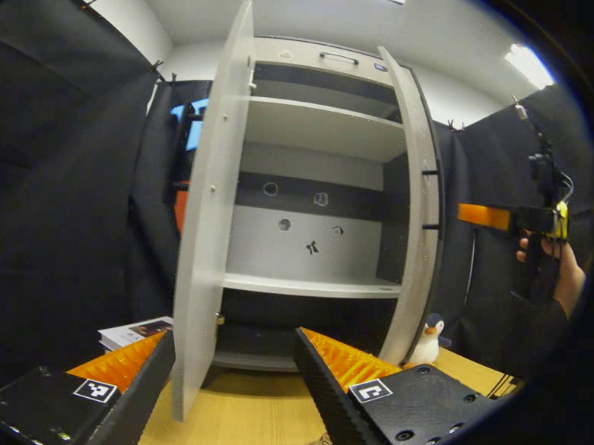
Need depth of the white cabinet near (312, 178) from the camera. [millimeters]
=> 746
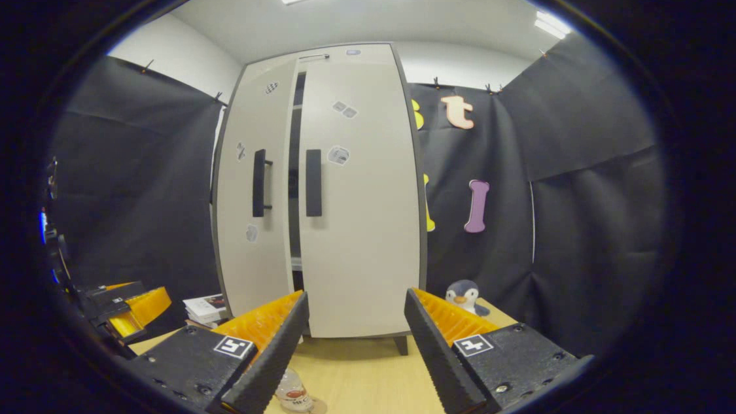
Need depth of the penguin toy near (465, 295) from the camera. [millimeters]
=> 591
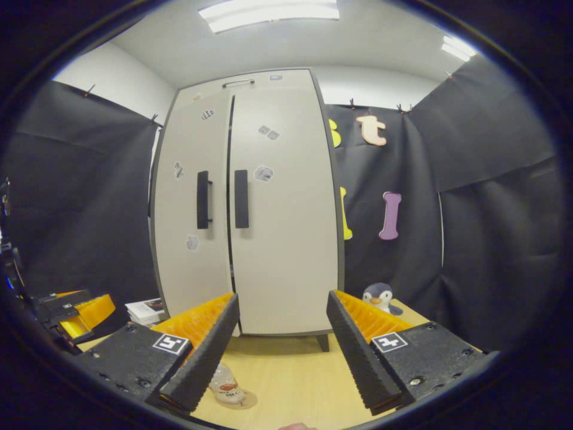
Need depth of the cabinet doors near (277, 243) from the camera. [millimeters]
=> 440
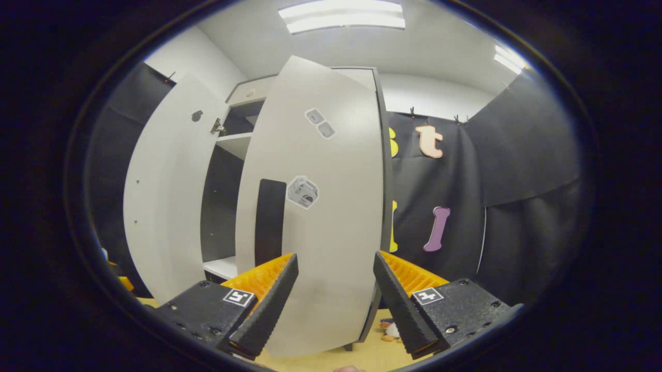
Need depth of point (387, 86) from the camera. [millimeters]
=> 1082
